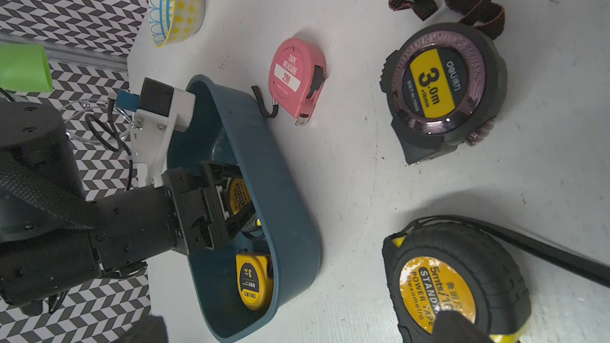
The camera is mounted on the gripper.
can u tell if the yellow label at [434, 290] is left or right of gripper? Right
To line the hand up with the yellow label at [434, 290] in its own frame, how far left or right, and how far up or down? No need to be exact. 8 centimetres to the right; 4 centimetres down
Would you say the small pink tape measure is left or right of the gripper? Right
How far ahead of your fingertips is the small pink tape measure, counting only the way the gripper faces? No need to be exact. About 18 centimetres
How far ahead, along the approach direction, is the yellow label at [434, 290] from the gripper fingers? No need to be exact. About 4 centimetres
